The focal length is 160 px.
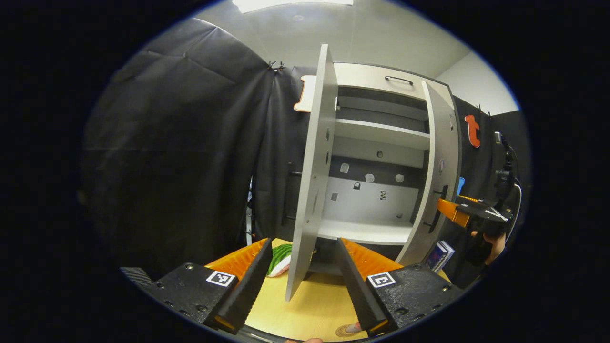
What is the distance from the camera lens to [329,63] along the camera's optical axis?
0.249m

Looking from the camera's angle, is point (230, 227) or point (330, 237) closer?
point (330, 237)

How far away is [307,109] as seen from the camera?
30.04 inches

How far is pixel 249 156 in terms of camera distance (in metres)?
0.715

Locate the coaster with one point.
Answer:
(343, 330)

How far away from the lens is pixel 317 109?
225 millimetres

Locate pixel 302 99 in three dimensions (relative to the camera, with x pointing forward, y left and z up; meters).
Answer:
(0.763, 0.014, 0.473)

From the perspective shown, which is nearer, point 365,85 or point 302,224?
point 302,224

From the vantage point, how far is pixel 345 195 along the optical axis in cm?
72.1

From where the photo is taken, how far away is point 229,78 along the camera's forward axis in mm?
462

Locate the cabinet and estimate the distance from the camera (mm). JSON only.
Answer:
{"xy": [376, 143], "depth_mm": 653}

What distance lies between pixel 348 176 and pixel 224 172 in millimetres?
561

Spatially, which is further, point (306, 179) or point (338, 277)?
point (338, 277)

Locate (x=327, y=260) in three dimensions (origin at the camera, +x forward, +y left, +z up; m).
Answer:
(0.529, -0.094, -0.407)

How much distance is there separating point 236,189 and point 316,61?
0.981 meters

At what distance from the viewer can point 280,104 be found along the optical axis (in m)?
0.797

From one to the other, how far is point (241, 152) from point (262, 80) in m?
0.485

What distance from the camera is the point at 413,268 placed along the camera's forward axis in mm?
59

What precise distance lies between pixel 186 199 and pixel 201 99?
405 millimetres
